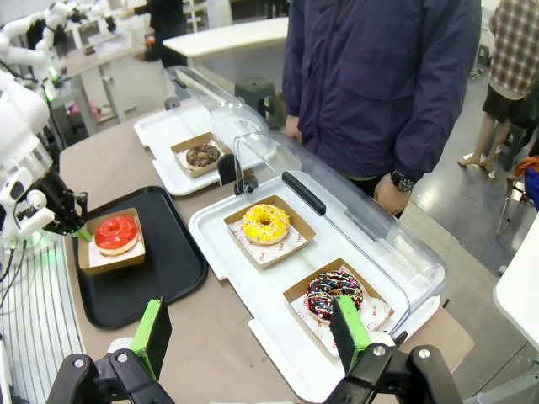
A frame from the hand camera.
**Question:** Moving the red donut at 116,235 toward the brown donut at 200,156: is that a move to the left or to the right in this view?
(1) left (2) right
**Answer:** (2) right

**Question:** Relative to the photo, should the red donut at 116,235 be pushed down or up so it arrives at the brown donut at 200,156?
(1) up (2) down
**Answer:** (1) up

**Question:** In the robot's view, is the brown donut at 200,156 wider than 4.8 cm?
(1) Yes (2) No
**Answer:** (1) Yes

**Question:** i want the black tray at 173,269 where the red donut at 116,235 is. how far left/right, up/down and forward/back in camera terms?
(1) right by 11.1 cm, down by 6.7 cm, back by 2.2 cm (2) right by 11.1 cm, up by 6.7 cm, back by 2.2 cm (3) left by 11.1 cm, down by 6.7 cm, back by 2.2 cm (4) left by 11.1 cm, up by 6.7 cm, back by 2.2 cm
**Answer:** (4) left by 11.1 cm, up by 6.7 cm, back by 2.2 cm

